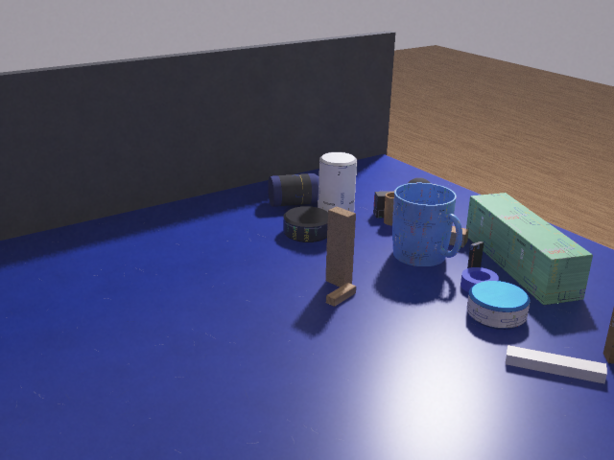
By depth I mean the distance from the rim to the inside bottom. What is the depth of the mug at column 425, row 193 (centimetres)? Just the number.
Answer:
10.5
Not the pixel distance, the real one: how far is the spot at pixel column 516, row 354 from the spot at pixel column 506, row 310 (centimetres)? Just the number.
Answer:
8.2
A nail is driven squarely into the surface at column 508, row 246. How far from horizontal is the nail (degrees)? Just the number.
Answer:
0
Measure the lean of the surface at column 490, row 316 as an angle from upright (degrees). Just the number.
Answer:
0
